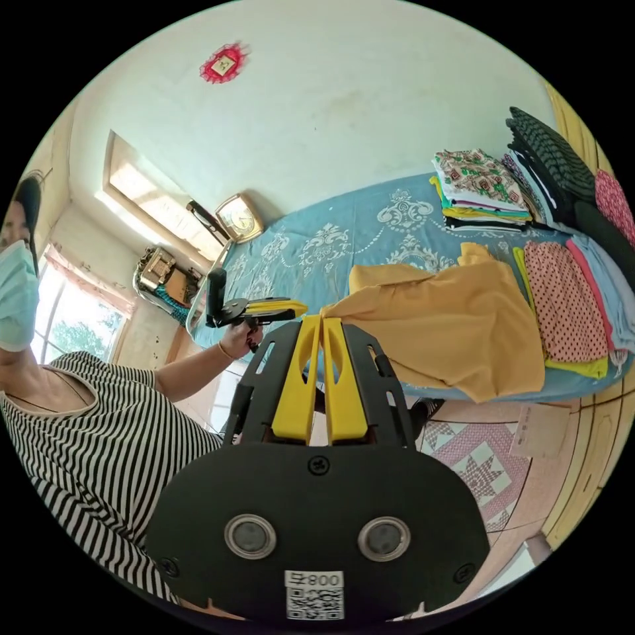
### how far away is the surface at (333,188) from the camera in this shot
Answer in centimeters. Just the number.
113.0

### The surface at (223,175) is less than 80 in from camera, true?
Yes

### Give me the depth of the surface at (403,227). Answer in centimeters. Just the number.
76.3

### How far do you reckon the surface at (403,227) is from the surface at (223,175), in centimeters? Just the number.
147.7

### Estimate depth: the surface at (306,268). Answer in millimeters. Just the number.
987

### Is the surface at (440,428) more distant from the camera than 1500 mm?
No

